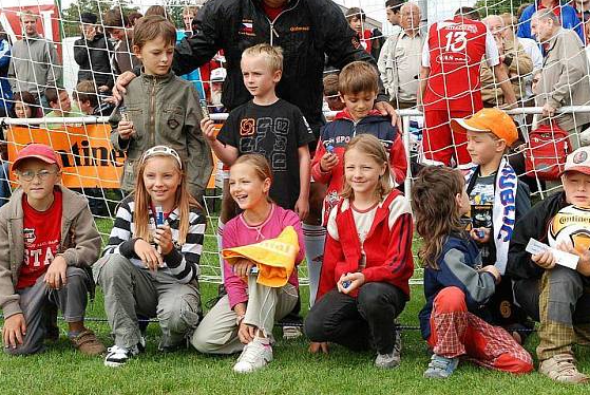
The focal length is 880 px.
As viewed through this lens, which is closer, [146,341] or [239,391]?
[239,391]

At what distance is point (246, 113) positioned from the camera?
190 inches

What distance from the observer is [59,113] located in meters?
8.63

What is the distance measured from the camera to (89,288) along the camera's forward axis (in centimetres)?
470

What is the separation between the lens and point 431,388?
382 cm

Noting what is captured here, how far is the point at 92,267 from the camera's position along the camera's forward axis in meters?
4.61

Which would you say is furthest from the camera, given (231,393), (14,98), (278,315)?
(14,98)

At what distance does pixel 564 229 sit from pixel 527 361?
2.05 feet

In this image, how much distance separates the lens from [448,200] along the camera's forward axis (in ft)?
13.8

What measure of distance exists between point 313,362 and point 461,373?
2.37 ft

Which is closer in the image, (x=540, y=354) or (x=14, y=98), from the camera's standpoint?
(x=540, y=354)

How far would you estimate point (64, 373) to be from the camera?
165 inches

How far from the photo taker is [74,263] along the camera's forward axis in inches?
182

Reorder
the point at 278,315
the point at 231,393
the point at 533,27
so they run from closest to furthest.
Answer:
the point at 231,393 < the point at 278,315 < the point at 533,27

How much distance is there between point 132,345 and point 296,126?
4.67ft

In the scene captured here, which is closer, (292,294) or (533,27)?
(292,294)

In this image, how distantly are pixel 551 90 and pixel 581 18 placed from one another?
750mm

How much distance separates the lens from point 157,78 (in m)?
4.97

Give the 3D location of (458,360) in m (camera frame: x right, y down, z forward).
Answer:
(0.77, 0.77, 4.15)

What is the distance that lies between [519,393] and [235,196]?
168 centimetres

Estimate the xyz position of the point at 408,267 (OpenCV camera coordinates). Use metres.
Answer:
(0.55, 0.34, 4.27)

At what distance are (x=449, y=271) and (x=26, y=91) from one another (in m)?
4.88

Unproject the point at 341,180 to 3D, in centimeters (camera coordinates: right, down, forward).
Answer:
(26, -10, 486)
